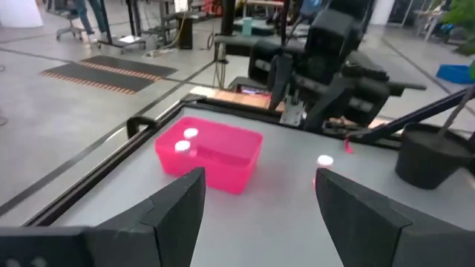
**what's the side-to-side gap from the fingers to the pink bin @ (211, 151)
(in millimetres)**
left by 73

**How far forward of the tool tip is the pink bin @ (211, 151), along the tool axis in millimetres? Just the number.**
393

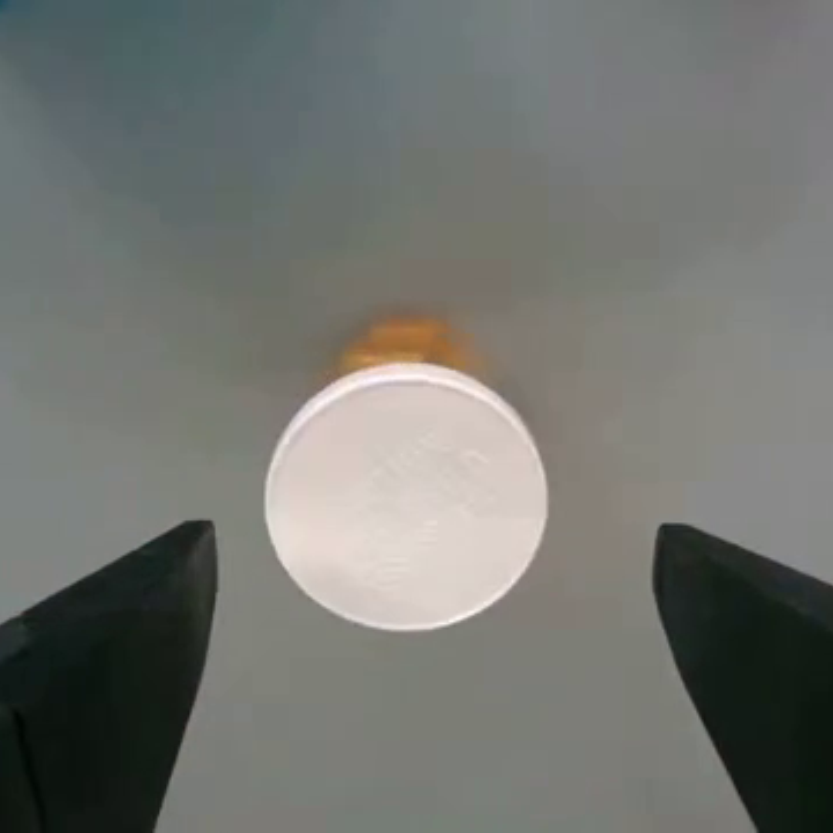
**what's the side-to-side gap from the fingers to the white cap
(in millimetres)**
left by 5

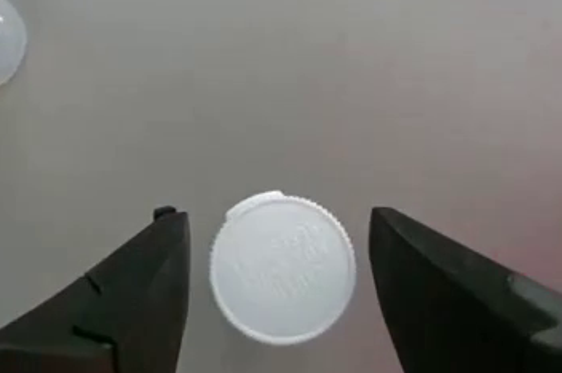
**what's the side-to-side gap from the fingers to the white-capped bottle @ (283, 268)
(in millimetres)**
left by 3

